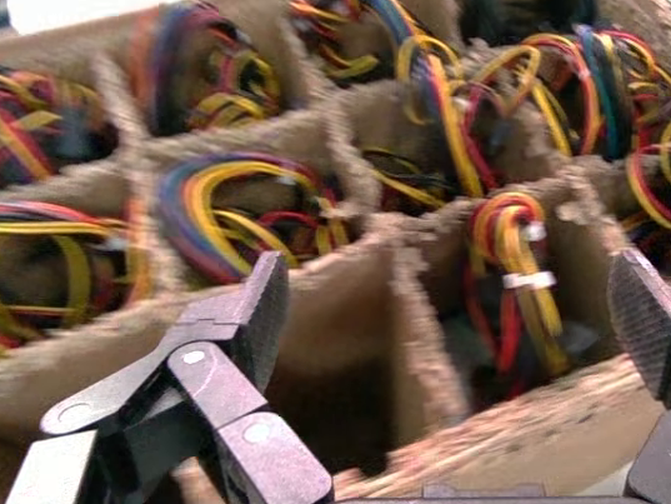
**How far back from the lens is the surface at (x=14, y=76)?**
269 millimetres.

**Tell which is farther away: the surface at (x=519, y=238) or the surface at (x=10, y=161).**
The surface at (x=10, y=161).

**Distance of the surface at (x=14, y=76) relative to the surface at (x=519, y=238)?**
238 millimetres.

**Is the camera closer to the surface at (x=412, y=480) than to the surface at (x=168, y=267)?**
Yes.

**How much distance separates the camera from the surface at (x=81, y=367)?**
221 millimetres.

